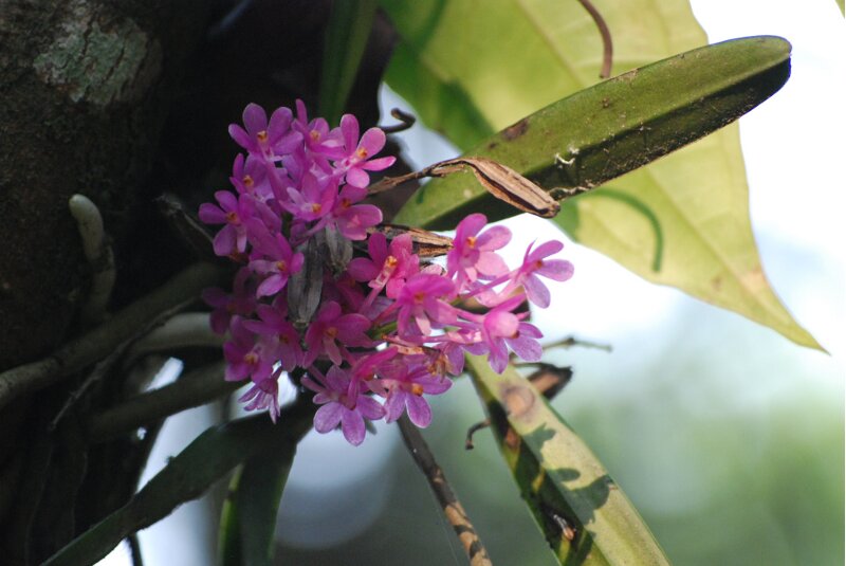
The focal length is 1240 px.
Prompt: With the gripper opened to 3 cm, will the orchid inflorescence fit between the fingers? True or false?
Response: false

Prompt: Find the distance between the orchid inflorescence and the camera. Roughly is fine.
Response: Its depth is about 27 cm.

Prompt: From end to end, how long is the dry brown sheath @ 504,184? Roughly is fine.
Response: Somewhere around 3 cm.

Prompt: the dry brown sheath @ 504,184 broader than 1.7 cm
True or false?
Response: false

Prompt: For the dry brown sheath @ 504,184 and the plant stem @ 161,403, whose distance to the camera is larger?
Response: The plant stem is the farther one.

